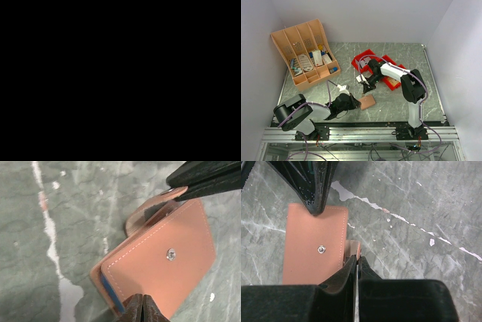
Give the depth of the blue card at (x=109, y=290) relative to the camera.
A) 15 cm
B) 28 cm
A) 15 cm
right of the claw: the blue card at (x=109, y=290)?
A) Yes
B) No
B) No
